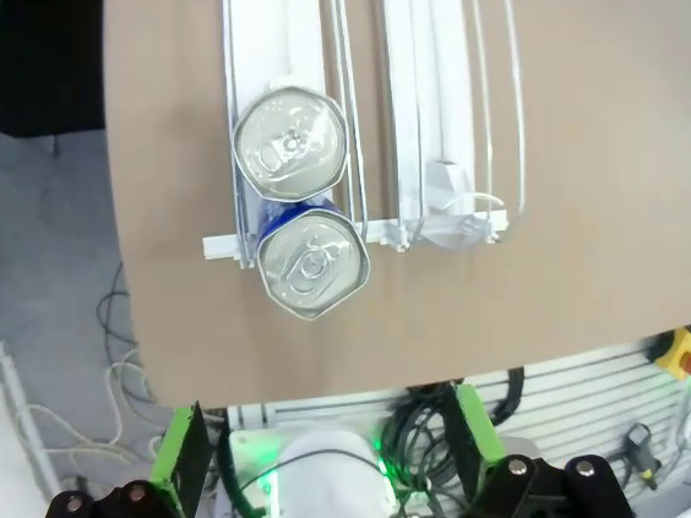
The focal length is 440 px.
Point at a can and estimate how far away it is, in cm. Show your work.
Position in the image: (292, 131)
Edge pixels: (234, 143), (347, 143)
Size in pixels = 347 - 234 = 113 px
Real size ~ 4.9 cm
Depth = focal length * real size / size in pixels = 440 * 4.9 / 113 = 19.1 cm
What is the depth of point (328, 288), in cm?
20.6
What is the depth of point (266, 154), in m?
0.185
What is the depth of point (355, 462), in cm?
50.8
